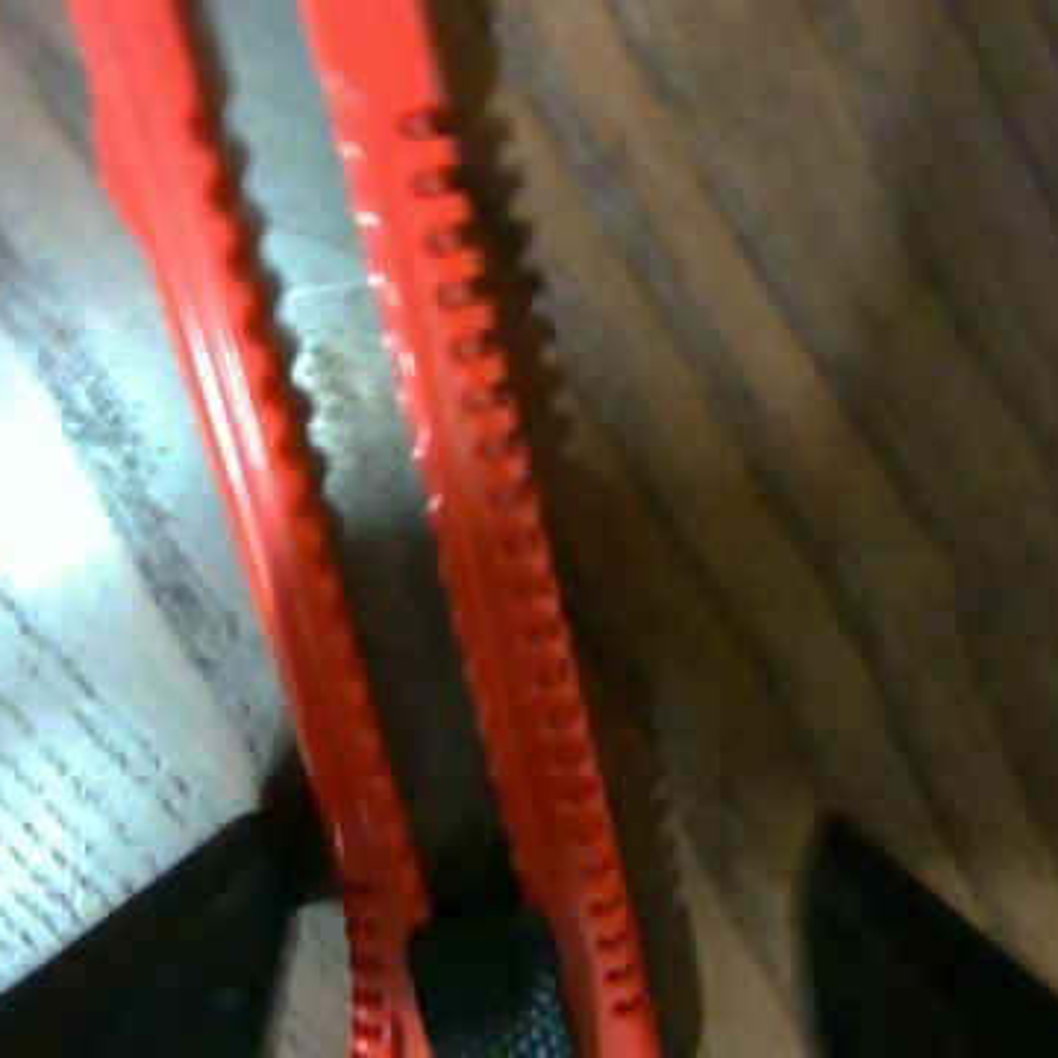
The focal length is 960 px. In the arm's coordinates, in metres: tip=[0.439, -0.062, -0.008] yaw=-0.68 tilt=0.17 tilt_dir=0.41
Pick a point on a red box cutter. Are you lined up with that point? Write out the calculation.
Red box cutter: at (157, 145)
Where the gripper would land: (531, 869)
Error right in the picture: about -0.028 m
Error up in the picture: about 0.066 m
Picture right, in the arm's axes = (cos(yaw), sin(yaw)) = (cos(-0.68), sin(-0.68)) = (0.778, -0.629)
Picture up, in the arm's axes = (-sin(yaw), cos(yaw)) = (0.629, 0.778)
Move = error right * picture right + error up * picture up = -0.028 * (0.778, -0.629) + 0.066 * (0.629, 0.778) = (0.020, 0.069) m
Goal = tip + move = (0.439, -0.062) + (0.020, 0.069) = (0.459, 0.007) m
Distance to move = sqrt(0.020^2 + 0.069^2) = 0.072 m
Lined up (within 0.02 m)? 0.072 >= 0.02, so no
